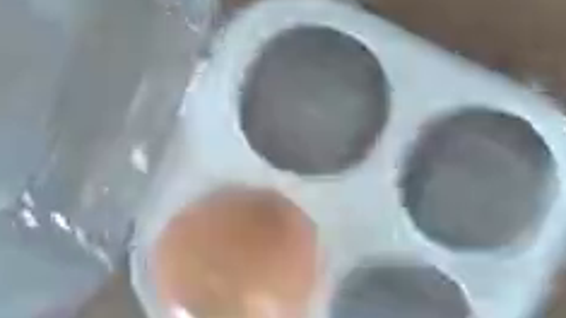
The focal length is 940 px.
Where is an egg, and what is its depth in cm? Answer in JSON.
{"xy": [237, 258], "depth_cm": 22.4}
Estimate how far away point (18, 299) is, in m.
0.23
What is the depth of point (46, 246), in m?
0.24
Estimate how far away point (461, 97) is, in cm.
23.1
